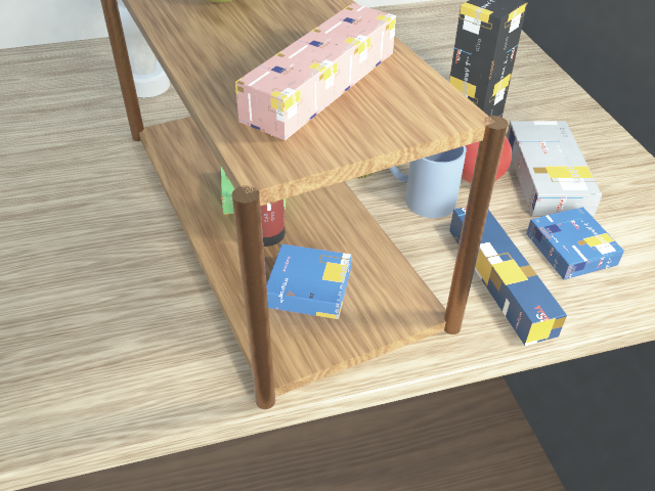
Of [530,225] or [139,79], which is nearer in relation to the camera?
[530,225]

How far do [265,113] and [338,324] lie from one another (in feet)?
0.924

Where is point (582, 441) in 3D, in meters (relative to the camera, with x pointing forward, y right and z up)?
(1.473, 0.558, -0.428)

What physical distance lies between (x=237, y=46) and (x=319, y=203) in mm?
274

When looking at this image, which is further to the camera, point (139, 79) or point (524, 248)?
point (139, 79)

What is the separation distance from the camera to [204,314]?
759mm

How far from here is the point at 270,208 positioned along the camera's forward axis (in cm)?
77.8

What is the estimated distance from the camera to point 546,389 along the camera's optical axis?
1594mm

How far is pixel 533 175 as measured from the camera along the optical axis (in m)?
0.887

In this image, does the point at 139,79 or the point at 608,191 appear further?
the point at 139,79

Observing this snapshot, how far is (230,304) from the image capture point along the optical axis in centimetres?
75.1

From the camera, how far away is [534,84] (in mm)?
1128

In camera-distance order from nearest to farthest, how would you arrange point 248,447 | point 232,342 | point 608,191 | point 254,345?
point 254,345 → point 232,342 → point 608,191 → point 248,447

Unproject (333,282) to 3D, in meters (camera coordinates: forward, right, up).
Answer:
(0.741, 0.006, -0.041)

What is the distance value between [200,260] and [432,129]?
365 millimetres

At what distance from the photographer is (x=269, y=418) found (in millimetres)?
671

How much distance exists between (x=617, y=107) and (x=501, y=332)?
2.020ft

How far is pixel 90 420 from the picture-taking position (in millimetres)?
660

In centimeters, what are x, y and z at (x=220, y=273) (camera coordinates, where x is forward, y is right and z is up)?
(78.5, -12.5, -3.3)

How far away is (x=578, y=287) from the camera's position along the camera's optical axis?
2.605 feet

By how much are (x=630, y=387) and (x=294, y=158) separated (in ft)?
3.312

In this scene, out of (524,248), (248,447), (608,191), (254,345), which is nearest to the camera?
(254,345)

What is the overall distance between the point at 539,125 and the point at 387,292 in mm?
388
